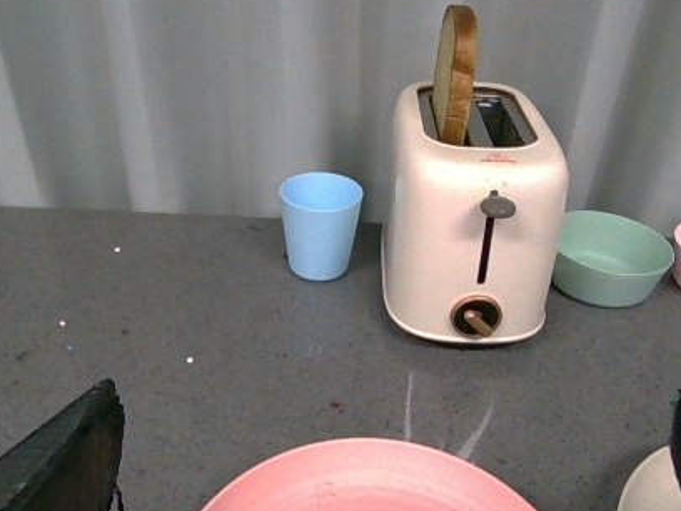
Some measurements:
Input: Would the centre of the photo get closer to the toaster if the toaster were nudged slightly rightward?
Output: No.
Input: Ignoring the half of the frame that the toaster is in, which half remains to look at, right or left?
Output: Left.
